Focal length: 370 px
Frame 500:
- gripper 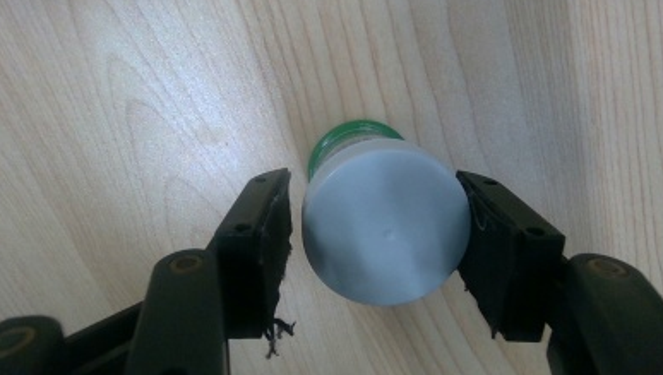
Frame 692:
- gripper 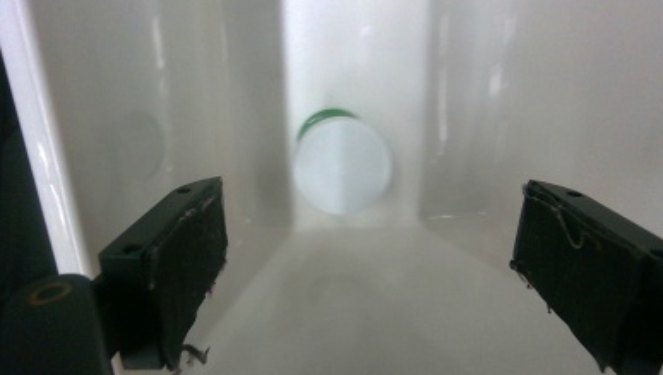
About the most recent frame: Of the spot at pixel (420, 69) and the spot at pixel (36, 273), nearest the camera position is the spot at pixel (420, 69).
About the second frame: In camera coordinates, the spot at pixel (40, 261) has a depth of 261 millimetres.
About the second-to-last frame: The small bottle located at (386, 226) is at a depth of 77 millimetres.
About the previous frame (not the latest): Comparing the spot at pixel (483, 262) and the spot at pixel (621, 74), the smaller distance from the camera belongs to the spot at pixel (483, 262).
